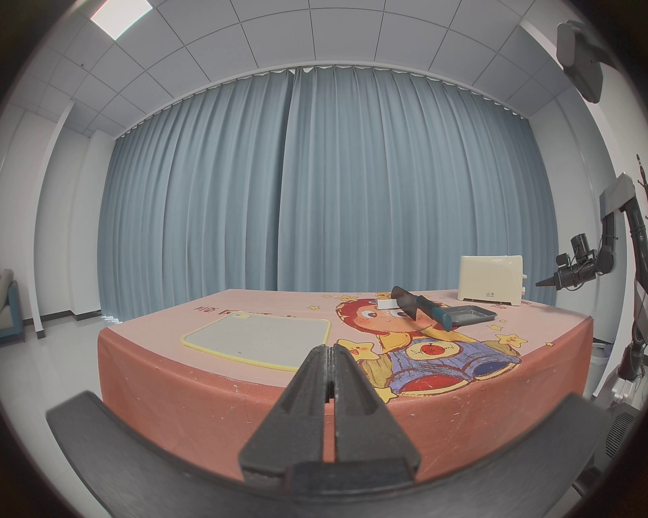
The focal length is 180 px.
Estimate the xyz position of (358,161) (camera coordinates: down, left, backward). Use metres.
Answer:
(-0.739, -0.268, -1.233)

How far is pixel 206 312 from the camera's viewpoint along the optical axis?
415mm

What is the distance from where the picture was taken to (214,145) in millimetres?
1276

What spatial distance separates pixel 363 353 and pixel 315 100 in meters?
1.820

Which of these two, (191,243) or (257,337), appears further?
(191,243)

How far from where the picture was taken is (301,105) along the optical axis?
4.088ft

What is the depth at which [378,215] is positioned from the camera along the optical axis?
122.6cm

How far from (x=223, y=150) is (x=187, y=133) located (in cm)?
65.0

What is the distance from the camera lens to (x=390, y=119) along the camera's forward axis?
1231mm

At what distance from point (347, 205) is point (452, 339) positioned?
3.648 feet

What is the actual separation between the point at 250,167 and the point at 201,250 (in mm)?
787

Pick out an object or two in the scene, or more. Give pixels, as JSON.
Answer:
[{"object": "ceiling panel", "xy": [119, 14]}]

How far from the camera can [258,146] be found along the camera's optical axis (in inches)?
49.78

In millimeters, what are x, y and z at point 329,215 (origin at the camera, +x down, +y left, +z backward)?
(-307, -39, -1264)

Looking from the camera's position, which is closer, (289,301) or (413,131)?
(289,301)

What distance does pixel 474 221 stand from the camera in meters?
1.183

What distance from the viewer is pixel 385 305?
48.9cm
